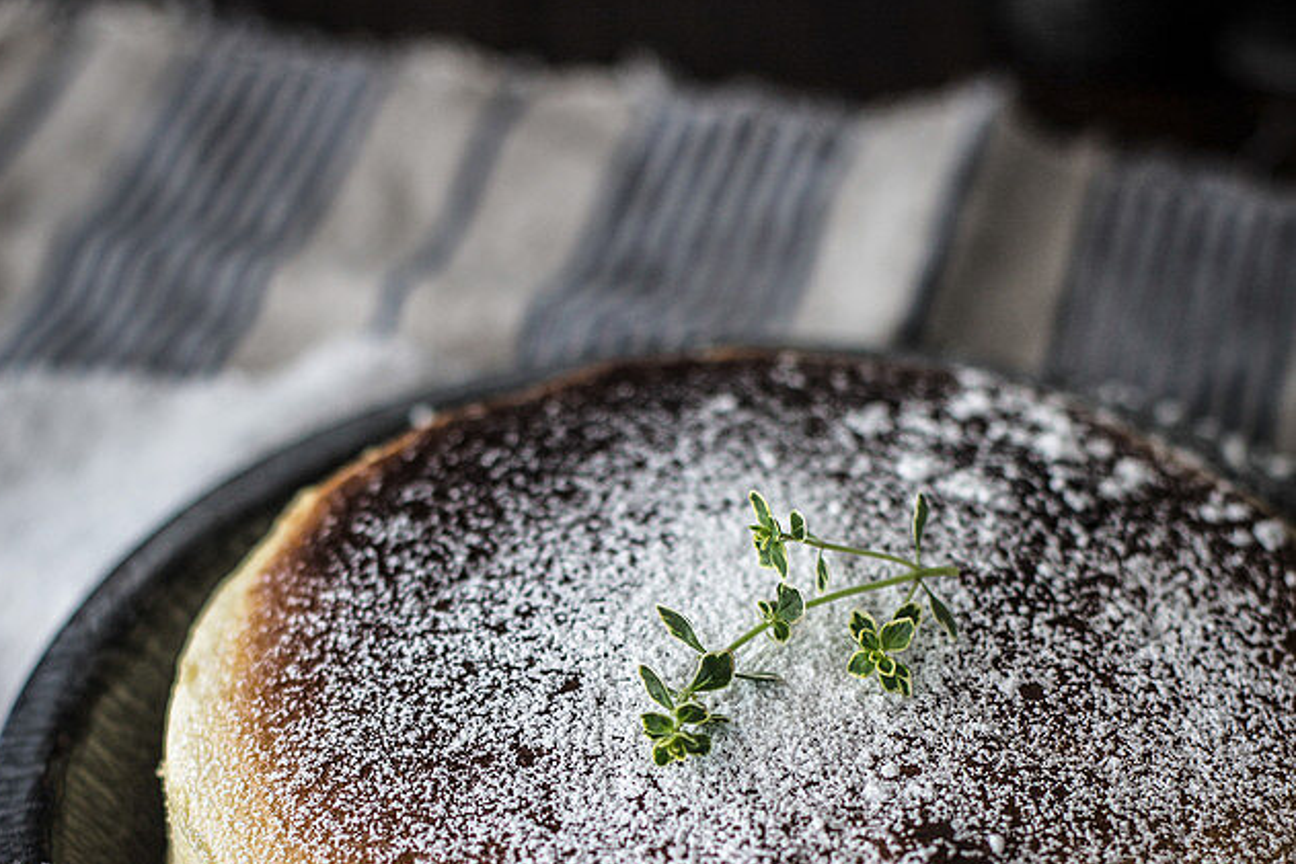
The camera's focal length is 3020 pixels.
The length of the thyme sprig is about 5.0 cm.
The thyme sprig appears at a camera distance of 44.0 cm.
